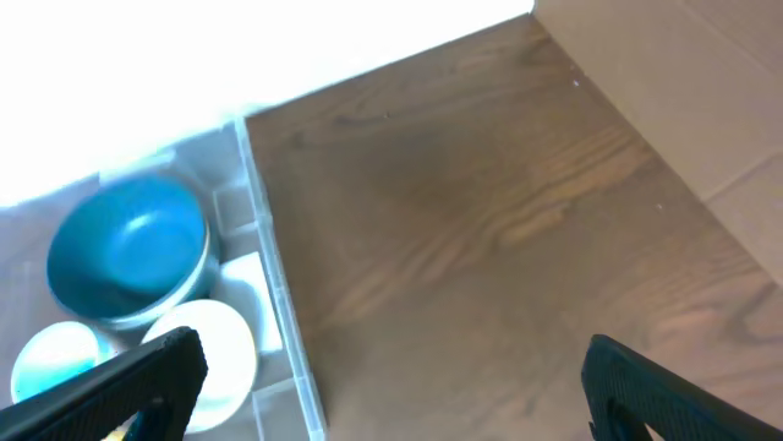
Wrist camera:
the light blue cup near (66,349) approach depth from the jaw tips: 0.213 m
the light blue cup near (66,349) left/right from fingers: 0.306 m left
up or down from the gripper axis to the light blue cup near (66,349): down
